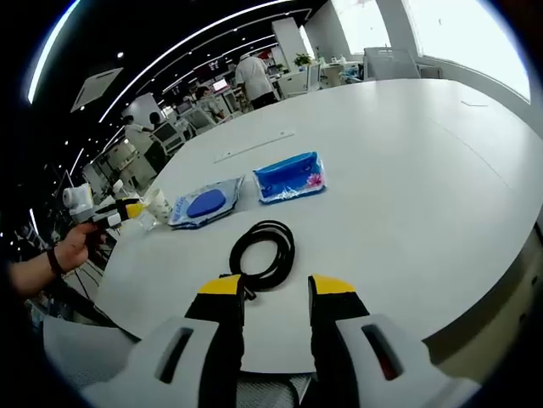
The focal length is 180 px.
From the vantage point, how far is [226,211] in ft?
1.179

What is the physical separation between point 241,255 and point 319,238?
0.404 ft

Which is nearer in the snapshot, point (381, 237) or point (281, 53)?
point (381, 237)

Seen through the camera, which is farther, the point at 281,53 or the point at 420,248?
the point at 281,53

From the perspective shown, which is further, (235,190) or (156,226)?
(156,226)

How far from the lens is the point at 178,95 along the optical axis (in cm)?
277.1

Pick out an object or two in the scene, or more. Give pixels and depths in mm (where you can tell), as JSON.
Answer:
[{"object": "cup", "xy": [155, 204], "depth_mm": 388}, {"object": "blue pack", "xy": [290, 176], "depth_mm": 349}, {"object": "table", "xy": [424, 169], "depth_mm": 251}, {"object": "cable coil", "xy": [263, 246]}, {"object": "wet wipes pack", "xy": [204, 204], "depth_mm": 401}]

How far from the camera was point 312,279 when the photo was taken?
99mm

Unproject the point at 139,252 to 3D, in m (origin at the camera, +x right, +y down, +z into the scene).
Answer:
(-0.378, 0.146, 0.384)

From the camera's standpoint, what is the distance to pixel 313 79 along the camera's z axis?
71.86 inches

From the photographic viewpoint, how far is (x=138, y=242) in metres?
0.425

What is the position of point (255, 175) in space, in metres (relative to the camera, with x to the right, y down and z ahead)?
(-0.037, -0.050, 0.355)

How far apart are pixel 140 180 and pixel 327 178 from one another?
202.82 inches

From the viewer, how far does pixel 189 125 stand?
9.226 ft

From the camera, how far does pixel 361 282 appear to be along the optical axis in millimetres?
178

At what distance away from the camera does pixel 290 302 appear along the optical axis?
19.4 centimetres

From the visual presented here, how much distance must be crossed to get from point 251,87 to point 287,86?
72.5 cm

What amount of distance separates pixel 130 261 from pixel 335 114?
822 millimetres
